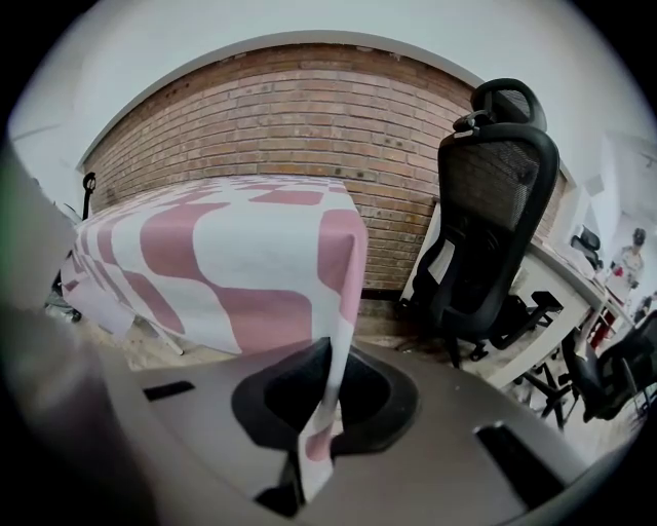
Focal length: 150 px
Guess how far pixel (463, 329) is from the lens.
a) 861mm
b) 418mm
b
Guess how far pixel (456, 345) is from the lens.
a) 439mm
b) 1728mm
c) 1094mm
d) 693mm
d
Guess how far pixel (443, 190) is from the lens.
a) 245mm
b) 1136mm
c) 528mm
d) 2446mm
c
Guess how far pixel (397, 166) is from the lens.
a) 662mm
b) 1372mm
a
Guess how far pixel (364, 167) is from the lens.
a) 676mm
b) 344mm
a
Guess how far pixel (446, 247) is from the lens.
a) 1988mm
b) 801mm
c) 508mm
d) 1262mm
c
